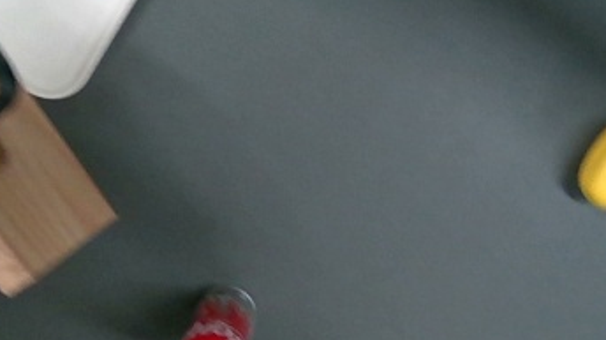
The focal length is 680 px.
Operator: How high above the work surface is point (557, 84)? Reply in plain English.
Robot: It's 0.0 inches up.
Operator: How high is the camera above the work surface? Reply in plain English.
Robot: The camera is at 23.6 inches.
